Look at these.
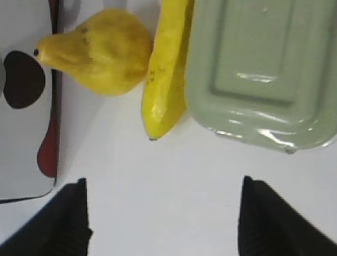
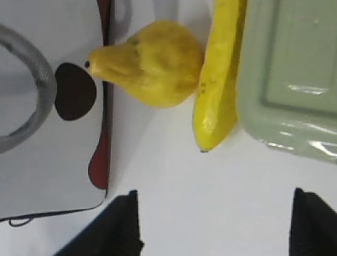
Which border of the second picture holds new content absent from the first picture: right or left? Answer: left
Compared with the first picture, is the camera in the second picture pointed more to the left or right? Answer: left
